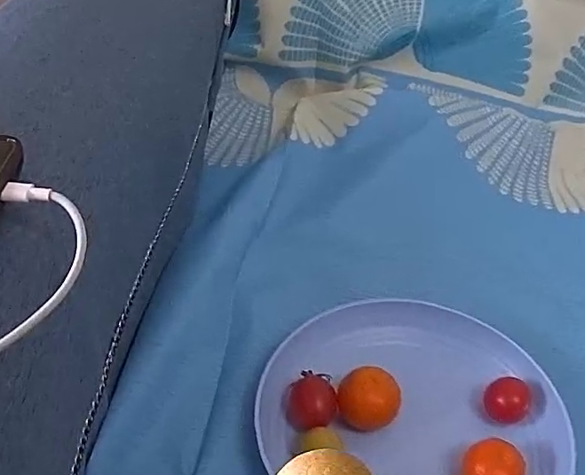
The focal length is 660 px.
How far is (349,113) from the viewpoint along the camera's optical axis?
61.8cm

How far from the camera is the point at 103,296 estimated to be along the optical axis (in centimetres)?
36.2

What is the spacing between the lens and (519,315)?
47.7cm

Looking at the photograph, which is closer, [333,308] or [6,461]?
[6,461]

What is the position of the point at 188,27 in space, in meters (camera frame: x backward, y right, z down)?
(-0.548, -0.089, -0.184)

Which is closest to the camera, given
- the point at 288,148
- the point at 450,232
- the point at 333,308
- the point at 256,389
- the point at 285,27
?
the point at 256,389

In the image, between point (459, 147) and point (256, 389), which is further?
point (459, 147)

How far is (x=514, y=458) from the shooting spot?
1.139ft

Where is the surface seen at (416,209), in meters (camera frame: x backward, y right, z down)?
(-0.546, 0.103, -0.025)

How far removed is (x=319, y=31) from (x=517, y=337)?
360 millimetres

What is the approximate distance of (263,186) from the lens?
21.23 inches

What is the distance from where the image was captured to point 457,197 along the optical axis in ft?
1.847

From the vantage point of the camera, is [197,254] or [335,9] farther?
[335,9]

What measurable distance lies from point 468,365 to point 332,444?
12.1cm

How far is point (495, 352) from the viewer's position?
423 mm

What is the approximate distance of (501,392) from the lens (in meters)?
0.391

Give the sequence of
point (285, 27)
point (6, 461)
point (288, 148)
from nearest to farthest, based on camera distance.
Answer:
1. point (6, 461)
2. point (288, 148)
3. point (285, 27)

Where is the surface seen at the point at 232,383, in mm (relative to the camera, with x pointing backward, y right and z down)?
(-402, -38, 90)

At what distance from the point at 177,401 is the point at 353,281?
16.7 cm

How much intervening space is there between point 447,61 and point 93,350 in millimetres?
478

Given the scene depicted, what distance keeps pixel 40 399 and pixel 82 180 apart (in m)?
0.127

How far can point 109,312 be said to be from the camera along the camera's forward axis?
37.4 centimetres

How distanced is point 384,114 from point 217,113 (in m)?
0.162
